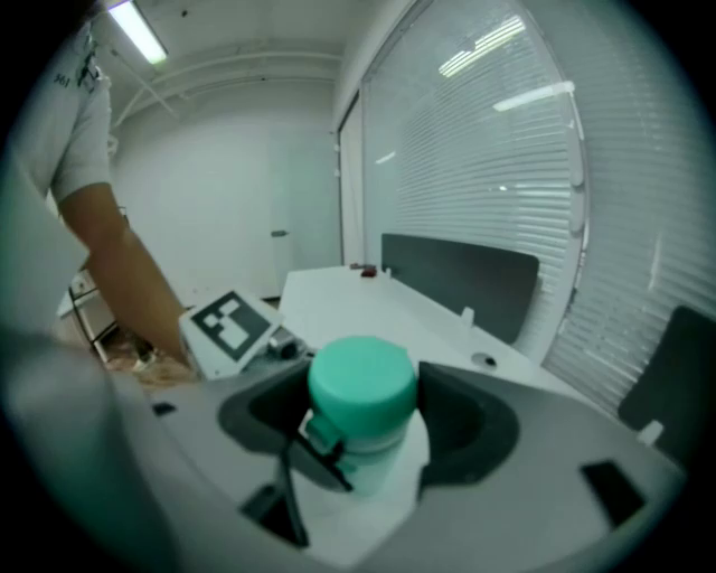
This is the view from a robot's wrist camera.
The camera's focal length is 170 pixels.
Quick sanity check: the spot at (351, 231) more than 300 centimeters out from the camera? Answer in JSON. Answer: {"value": false}
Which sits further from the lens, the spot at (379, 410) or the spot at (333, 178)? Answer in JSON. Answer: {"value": "spot at (333, 178)"}
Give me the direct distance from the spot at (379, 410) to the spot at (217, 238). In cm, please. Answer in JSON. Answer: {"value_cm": 262.1}
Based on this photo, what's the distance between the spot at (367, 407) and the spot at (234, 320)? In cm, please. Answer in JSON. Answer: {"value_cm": 12.9}
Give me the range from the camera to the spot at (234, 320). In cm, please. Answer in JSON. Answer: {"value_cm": 12.2}
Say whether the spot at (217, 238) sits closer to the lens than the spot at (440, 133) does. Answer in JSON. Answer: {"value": false}
